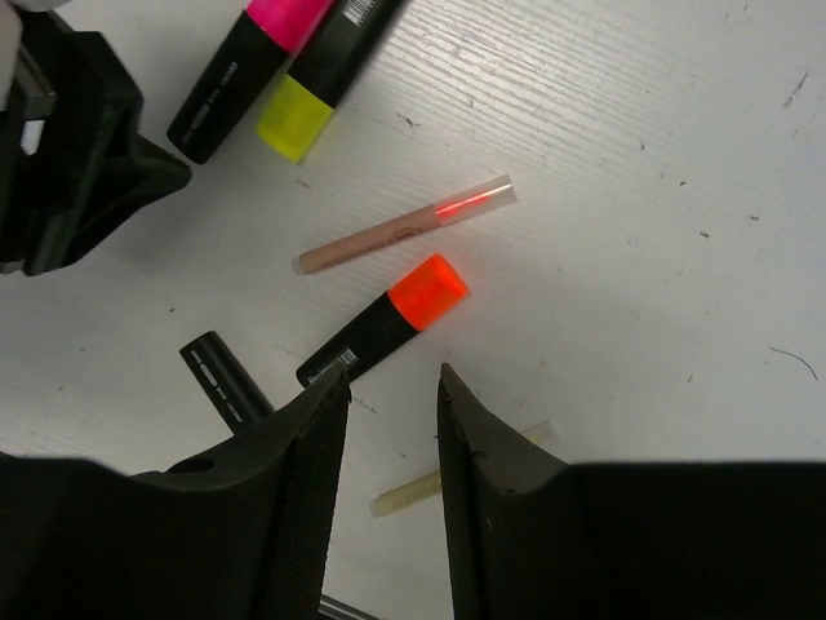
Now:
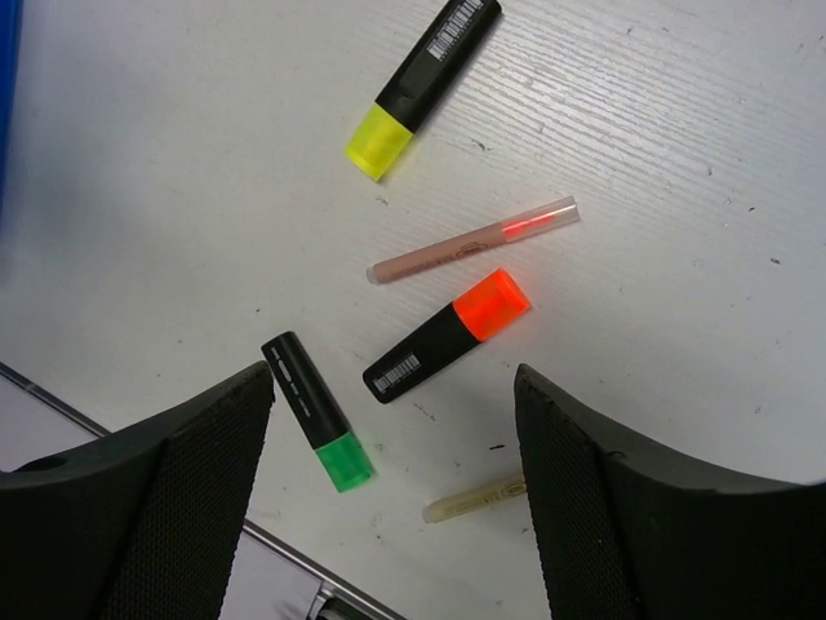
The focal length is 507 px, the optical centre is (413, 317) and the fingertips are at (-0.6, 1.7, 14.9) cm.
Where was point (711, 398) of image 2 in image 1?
[648, 372]
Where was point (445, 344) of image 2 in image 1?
[383, 336]
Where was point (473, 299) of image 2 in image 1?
[408, 287]
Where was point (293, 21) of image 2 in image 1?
out of view
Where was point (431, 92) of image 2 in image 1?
[350, 62]
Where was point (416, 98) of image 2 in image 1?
[334, 69]
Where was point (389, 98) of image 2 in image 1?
[303, 70]
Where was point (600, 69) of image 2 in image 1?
[531, 37]
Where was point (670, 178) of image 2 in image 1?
[604, 154]
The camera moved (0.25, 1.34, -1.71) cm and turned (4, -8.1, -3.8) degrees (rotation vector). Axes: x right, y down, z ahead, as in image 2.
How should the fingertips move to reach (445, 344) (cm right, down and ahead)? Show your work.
Match in image 1: (383, 336)
Lens distortion: small
With the camera's turn undone = (383, 336) rotated by (-4, 8.1, 3.8) degrees = (452, 372)
Parallax in y = 372 - 344 = 28 px
Pixels from centre = 372 - 317 = 55 px
Depth = (focal length * move down - pixels from centre * move ahead) / parallax = (507 * 1.34 - 55 * (-1.71)) / 28 = (679.38 - (-94.05)) / 28 = 773.43 / 28 = 27.6 cm
Right of the camera = (x - centre x) * depth / focal length = (445 - 413) * 27.6 / 507 = 1.7 cm
Down from the camera = (y - centre y) * depth / focal length = (344 - 317) * 27.6 / 507 = 1.5 cm
From the fingertips = (right, down, depth) - fingertips = (1.7, 1.5, 27.6) - (-0.6, 1.7, 14.9) = (2.3, -0.2, 12.7) cm
Would the fingertips close on that exact spot? no
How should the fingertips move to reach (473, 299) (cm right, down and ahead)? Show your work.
Match in image 1: (408, 287)
Lens distortion: small
With the camera's turn undone = (408, 287) rotated by (-4, 8.1, 3.8) degrees = (481, 324)
Parallax in y = 324 - 299 = 25 px
Pixels from centre = 324 - 317 = 7 px
Depth = (focal length * move down - pixels from centre * move ahead) / parallax = (507 * 1.34 - 7 * (-1.71)) / 25 = (679.38 - (-11.97)) / 25 = 691.35 / 25 = 27.7 cm
Right of the camera = (x - centre x) * depth / focal length = (473 - 413) * 27.7 / 507 = 3.3 cm
Down from the camera = (y - centre y) * depth / focal length = (299 - 317) * 27.7 / 507 = -1.0 cm
From the fingertips = (right, down, depth) - fingertips = (3.3, -1.0, 27.7) - (-0.6, 1.7, 14.9) = (3.9, -2.7, 12.8) cm
Would the fingertips close on that exact spot? no
